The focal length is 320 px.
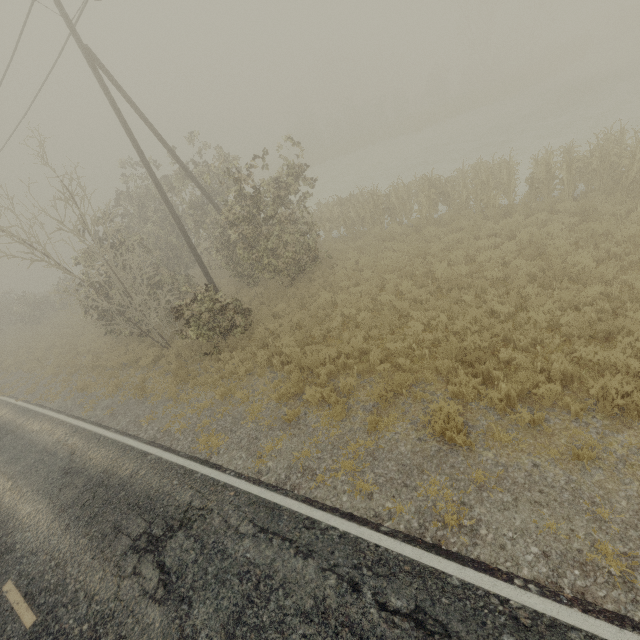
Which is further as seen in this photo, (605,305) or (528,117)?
(528,117)

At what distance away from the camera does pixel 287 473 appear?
7117 mm

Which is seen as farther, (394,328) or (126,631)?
(394,328)

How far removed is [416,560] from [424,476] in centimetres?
142

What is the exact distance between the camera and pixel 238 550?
5945 millimetres

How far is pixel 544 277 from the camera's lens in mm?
9234

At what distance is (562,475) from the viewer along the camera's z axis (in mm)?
5219

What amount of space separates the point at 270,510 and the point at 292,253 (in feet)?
30.6

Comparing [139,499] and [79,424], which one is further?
[79,424]

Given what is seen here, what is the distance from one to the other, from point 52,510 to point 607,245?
55.8ft

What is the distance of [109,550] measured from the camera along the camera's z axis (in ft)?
22.7

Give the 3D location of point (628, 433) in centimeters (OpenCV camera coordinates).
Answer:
(516, 190, 535)

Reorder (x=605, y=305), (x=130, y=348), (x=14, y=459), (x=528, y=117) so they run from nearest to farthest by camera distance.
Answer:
(x=605, y=305) → (x=14, y=459) → (x=130, y=348) → (x=528, y=117)

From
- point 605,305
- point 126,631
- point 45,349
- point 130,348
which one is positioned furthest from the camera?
point 45,349

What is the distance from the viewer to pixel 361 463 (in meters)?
6.68

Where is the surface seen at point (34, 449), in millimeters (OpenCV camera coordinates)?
(-10253, 4651, 11492)

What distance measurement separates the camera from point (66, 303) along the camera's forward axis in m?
28.8

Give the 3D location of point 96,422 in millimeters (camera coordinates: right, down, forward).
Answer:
(-8218, 3769, 11766)

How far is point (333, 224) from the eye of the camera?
62.7 feet

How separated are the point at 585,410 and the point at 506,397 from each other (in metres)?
1.27

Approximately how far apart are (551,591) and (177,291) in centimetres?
1626
